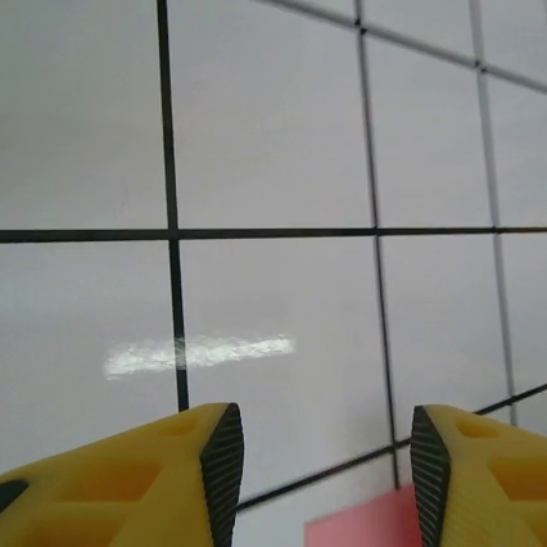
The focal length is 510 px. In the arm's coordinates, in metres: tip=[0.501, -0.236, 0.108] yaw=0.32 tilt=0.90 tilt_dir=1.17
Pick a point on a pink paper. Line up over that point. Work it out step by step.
Pink paper: pixel (383, 521)
Where the gripper would land: (139, 382)
Gap right in the picture ≈ 0.113 m
Gap up in the picture ≈ -0.068 m
Picture right, in the arm's axes = (cos(yaw), sin(yaw)) = (cos(0.32), sin(0.32)) = (0.949, 0.315)
Picture up, in the arm's axes = (-sin(yaw), cos(yaw)) = (-0.315, 0.949)
Move = gap right * picture right + gap up * picture up = 0.113 * (0.949, 0.315) + (-0.068) * (-0.315, 0.949) = (0.129, -0.029) m
Target = tip + move = (0.501, -0.236) + (0.129, -0.029) = (0.630, -0.265) m
Distance to move = sqrt(0.129^2 + (-0.029)^2) = 0.132 m
Lined up to begin with (within 0.02 m)? 0.132 >= 0.02, so no
